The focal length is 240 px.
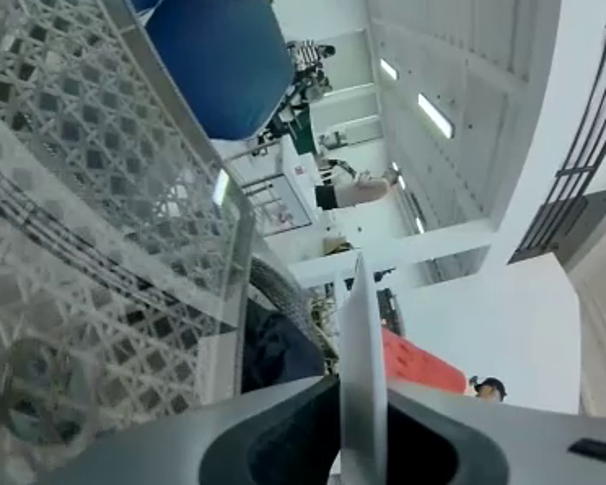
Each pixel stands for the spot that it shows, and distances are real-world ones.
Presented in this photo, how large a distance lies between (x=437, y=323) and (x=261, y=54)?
3218mm

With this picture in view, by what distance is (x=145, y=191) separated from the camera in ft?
1.036

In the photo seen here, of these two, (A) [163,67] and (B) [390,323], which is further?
(B) [390,323]

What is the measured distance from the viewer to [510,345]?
7.335ft

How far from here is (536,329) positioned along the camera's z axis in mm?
2182

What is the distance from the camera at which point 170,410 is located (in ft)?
0.780

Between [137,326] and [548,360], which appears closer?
[137,326]

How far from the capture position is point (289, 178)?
5.905ft

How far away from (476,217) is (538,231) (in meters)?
0.933

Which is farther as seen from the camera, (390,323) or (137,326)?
(390,323)

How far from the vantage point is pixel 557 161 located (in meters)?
1.443

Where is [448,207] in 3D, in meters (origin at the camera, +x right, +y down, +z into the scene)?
(2.741, -0.698, 4.155)

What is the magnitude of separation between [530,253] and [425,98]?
2.919 metres

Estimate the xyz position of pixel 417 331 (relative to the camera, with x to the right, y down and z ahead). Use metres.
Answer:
(1.428, 1.127, 2.769)

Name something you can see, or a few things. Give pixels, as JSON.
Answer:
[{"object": "table", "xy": [10, 218]}, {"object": "watermelon", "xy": [424, 365]}, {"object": "plate", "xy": [360, 324]}]

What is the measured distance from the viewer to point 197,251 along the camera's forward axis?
39.3 cm

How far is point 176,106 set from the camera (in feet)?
1.318

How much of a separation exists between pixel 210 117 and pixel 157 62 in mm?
328
